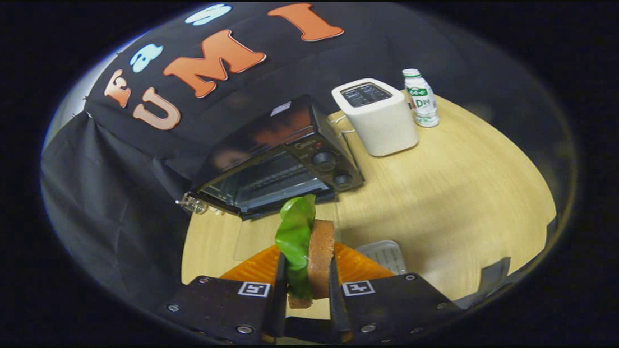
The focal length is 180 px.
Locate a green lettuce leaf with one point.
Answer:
[296, 232]

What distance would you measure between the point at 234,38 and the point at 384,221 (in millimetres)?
574

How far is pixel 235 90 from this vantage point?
0.49 meters

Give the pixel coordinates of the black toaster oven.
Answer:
[280,156]

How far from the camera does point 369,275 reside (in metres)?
0.09

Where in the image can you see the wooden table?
(448, 196)

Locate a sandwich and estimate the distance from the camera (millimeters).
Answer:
(320, 254), 110 millimeters

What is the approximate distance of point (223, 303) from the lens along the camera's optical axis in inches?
2.09

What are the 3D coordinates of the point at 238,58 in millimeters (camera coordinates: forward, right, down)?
(393, -188, -357)

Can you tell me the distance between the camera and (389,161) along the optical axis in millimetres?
319

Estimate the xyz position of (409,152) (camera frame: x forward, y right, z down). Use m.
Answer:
(0.306, 0.215, -0.047)

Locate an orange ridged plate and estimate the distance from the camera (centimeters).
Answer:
(257, 263), 10.3 centimeters

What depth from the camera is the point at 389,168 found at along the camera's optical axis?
31.1cm

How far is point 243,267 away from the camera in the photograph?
96 mm

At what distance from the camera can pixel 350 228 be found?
0.29 meters

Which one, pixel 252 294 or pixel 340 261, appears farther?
pixel 340 261

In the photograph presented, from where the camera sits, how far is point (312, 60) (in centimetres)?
44.0

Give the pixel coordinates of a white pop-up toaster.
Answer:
[378, 115]

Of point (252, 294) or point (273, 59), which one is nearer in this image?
point (252, 294)

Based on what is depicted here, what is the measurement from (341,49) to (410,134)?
1.110 ft

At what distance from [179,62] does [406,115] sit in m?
0.64

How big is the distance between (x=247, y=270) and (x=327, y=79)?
0.56 m

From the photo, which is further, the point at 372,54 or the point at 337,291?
the point at 372,54
